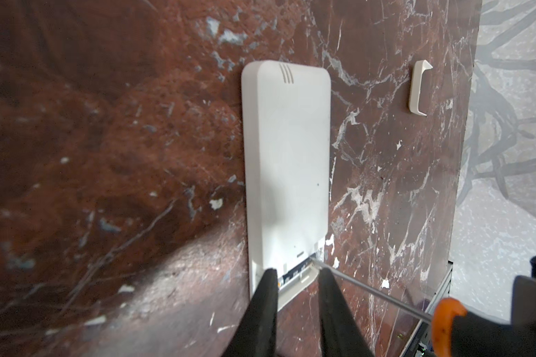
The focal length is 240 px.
**If the robot must leave behind whichever item appears nearer the top of the photo, which of the white remote or the seated battery at (293,275) does it take?**
The seated battery.

**In a Cartesian frame with y pointing up over the image, would subtracting the y of the white remote from the y of the seated battery at (293,275) give a positive or negative number?**
Negative.

